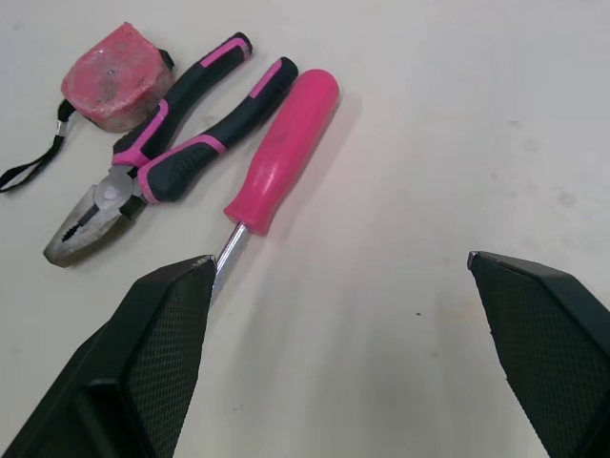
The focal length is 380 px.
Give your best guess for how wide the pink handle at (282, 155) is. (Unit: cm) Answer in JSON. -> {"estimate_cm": 2.1}
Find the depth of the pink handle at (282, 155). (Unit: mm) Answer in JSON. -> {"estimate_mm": 162}
